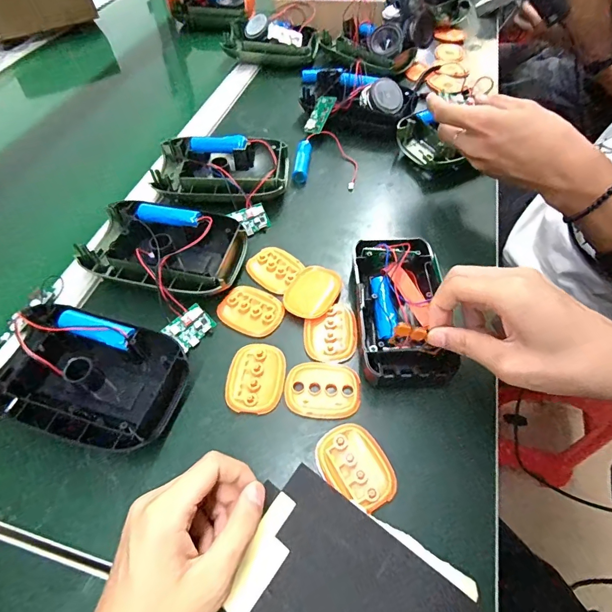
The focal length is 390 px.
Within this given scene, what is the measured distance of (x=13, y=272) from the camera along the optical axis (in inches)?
30.86

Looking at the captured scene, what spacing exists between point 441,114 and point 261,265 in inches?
9.44

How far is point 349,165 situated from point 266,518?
41.3 cm

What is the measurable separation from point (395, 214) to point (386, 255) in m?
0.117

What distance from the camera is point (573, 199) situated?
35.3 cm

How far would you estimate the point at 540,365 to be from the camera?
9.37 inches

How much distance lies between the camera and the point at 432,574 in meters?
0.261

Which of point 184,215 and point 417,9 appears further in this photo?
point 417,9

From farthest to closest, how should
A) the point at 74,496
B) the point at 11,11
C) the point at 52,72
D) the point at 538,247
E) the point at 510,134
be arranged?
the point at 52,72 > the point at 11,11 > the point at 538,247 > the point at 510,134 > the point at 74,496

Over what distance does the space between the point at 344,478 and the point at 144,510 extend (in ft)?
0.446

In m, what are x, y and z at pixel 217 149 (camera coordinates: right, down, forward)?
(-0.109, -0.195, 0.481)

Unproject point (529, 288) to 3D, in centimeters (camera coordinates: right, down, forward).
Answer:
(13.8, -1.1, 23.9)

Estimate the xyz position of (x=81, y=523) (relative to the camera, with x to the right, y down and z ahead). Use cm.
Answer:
(-16.2, 15.7, 29.3)

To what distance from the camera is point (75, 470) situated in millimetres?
310

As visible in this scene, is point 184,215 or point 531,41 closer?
point 184,215

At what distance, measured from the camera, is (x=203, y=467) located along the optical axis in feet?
0.845

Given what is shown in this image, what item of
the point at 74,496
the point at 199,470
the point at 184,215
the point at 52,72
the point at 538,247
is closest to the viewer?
the point at 199,470

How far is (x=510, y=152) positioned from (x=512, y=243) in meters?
0.327

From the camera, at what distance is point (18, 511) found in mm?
297

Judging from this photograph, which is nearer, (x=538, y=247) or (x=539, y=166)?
(x=539, y=166)

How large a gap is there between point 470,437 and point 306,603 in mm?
166

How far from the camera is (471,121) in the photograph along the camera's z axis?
1.215 ft

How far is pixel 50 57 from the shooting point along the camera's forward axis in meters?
0.782
